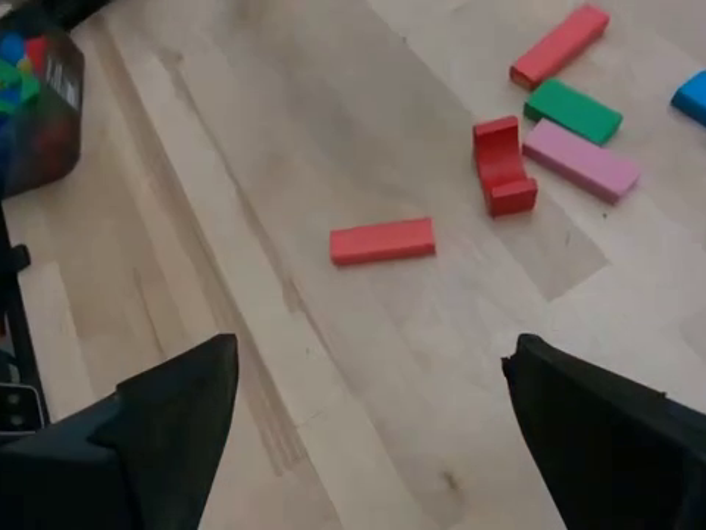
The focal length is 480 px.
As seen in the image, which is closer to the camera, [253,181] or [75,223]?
[253,181]

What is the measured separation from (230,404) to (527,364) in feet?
0.202

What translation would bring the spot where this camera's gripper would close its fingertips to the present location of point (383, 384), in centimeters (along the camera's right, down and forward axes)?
(1.4, 6.1, 21.2)

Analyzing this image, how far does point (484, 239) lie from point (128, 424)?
12.08 inches

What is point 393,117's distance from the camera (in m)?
0.396

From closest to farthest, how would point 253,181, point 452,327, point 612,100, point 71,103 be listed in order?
1. point 452,327
2. point 612,100
3. point 253,181
4. point 71,103

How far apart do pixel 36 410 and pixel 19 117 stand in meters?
0.274

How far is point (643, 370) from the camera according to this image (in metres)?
0.287

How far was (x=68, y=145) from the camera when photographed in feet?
1.537

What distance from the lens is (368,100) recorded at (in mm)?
409

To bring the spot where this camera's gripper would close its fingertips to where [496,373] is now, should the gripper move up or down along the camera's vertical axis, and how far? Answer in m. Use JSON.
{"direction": "down", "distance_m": 0.049}

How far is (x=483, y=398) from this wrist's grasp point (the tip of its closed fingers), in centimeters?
21.8

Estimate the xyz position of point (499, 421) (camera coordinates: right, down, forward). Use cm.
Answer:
(9.0, 9.7, 29.6)

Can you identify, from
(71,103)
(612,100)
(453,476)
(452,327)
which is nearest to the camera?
(453,476)

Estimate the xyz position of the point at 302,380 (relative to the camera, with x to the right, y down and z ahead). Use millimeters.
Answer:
(-36, 82, 336)

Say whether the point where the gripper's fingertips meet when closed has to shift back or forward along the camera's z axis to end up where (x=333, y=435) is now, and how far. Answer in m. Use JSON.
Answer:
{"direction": "forward", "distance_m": 0.208}

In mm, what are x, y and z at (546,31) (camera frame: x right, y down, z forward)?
(155, -187, 388)

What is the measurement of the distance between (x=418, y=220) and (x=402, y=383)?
11.5 centimetres

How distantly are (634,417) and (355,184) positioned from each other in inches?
12.85

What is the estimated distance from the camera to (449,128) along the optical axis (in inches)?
14.91

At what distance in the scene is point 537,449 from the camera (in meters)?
0.095

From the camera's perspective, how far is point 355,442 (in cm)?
31.2

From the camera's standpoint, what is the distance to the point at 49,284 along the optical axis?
0.429 meters

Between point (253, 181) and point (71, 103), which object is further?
point (71, 103)

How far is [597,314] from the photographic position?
0.997 feet

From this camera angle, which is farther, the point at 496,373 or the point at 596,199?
the point at 596,199

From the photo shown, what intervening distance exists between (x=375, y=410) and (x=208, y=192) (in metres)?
0.239
